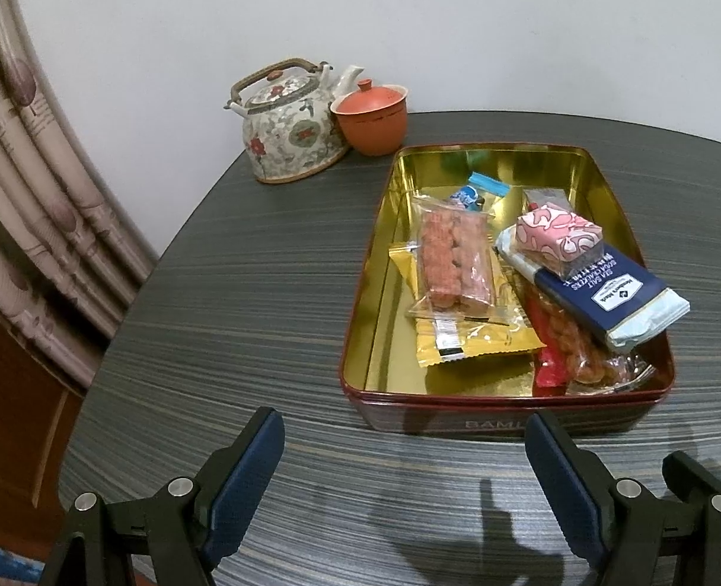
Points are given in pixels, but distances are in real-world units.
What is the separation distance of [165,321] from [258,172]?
0.219m

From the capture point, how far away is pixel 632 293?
0.149 m

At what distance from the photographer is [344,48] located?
430 millimetres

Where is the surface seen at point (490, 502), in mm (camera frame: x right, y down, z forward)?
(67, 112, 163)

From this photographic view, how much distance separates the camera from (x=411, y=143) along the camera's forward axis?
421 mm

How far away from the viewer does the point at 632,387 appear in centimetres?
15.0

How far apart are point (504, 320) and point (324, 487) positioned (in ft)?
0.468

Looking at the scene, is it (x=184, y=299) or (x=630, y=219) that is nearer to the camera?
(x=630, y=219)

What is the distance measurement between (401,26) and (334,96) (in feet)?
0.448

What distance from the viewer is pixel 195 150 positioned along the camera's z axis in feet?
2.049

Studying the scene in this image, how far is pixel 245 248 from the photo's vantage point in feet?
1.180

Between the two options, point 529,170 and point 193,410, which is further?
point 529,170

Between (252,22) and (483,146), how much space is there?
1.324 feet

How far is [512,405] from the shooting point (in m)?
0.152

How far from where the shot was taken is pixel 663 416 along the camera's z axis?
15.7 centimetres

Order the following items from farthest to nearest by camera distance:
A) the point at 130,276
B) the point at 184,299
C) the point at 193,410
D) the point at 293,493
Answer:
the point at 130,276
the point at 184,299
the point at 193,410
the point at 293,493

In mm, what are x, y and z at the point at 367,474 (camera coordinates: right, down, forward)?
(2, 104, 191)

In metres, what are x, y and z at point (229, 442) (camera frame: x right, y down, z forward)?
(-0.092, 0.100, 0.225)

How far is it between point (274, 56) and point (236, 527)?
0.573 m

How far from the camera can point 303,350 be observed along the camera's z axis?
260 mm

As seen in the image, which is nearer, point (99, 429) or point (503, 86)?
point (99, 429)

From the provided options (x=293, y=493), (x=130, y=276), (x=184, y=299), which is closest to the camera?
(x=293, y=493)

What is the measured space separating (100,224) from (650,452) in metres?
1.062
